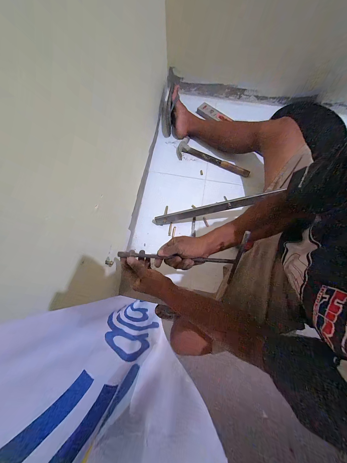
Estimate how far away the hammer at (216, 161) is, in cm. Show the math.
Edge pixels: (180, 141), (246, 177)
Actual span parallel to the image plane ≈ 33.8 cm
Span in the image = √((246 − 180)² + (177 − 141)²) = 75 px
Focal length ≈ 150 px
Depth = focal length × actual span ÷ span in the image = 150 × 33.8 ÷ 75 = 67.6 cm
